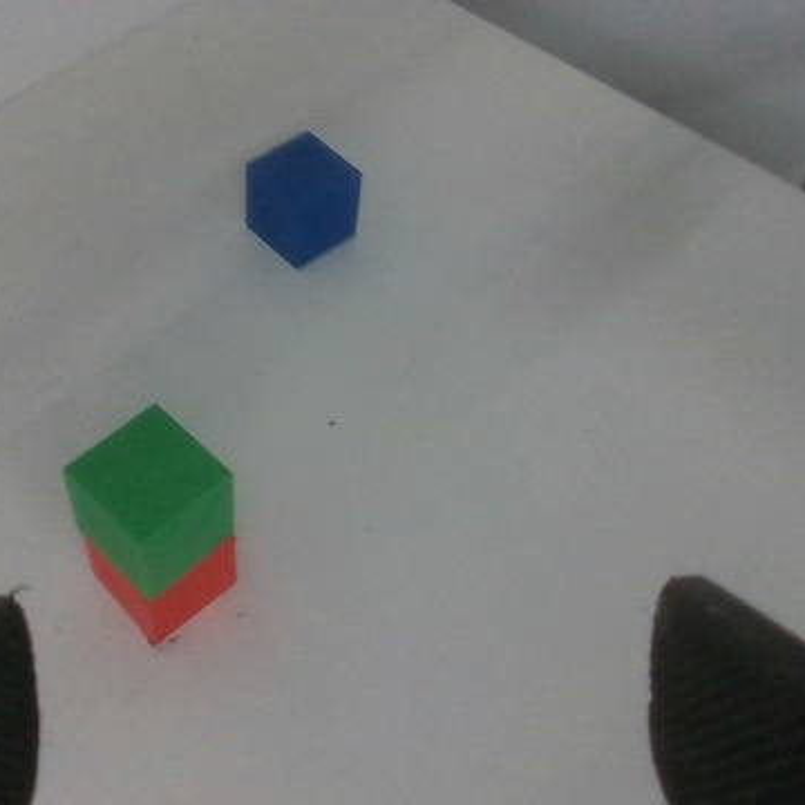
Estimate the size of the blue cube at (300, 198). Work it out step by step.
Actual span ≈ 7.5 cm
Edges: (250, 229), (352, 168)
Span in pixels = √((352 − 250)² + (229 − 168)²) = 119 px
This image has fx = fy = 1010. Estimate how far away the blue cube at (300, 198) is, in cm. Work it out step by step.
Depth = focal length × actual span ÷ span in pixels = 1010 × 7.5 ÷ 119 = 63.7 cm
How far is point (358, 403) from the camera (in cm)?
56.0
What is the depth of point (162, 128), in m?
0.689
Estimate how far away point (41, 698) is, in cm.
45.9
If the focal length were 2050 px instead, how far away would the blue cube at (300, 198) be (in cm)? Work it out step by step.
Depth = focal length × actual span ÷ span in pixels = 2050 × 7.5 ÷ 119 = 129.2 cm
